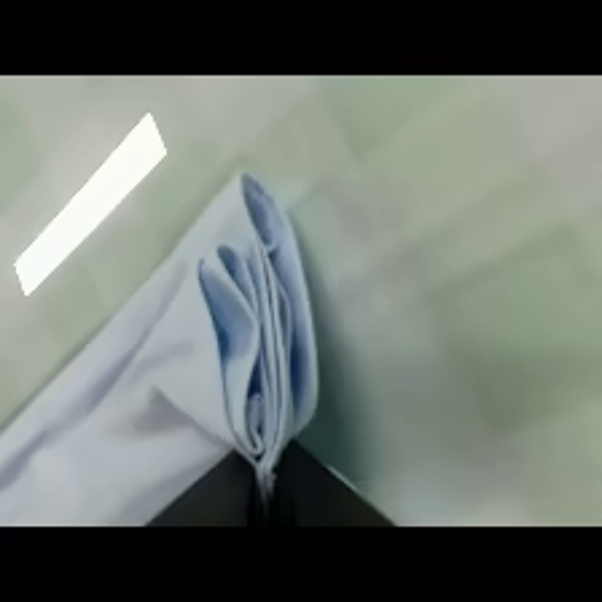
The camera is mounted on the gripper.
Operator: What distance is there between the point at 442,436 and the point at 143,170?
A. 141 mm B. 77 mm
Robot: A. 141 mm
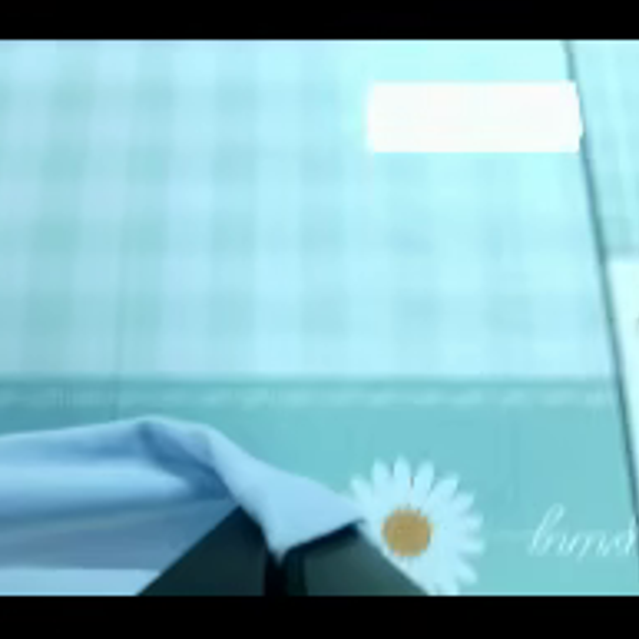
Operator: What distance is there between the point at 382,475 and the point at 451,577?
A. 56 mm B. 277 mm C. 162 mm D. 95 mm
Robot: D. 95 mm
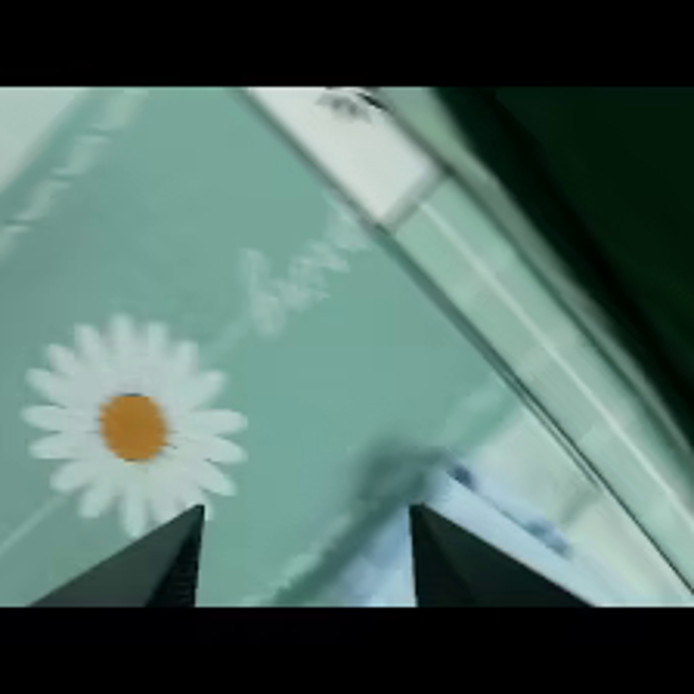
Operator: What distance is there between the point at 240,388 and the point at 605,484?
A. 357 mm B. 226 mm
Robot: B. 226 mm
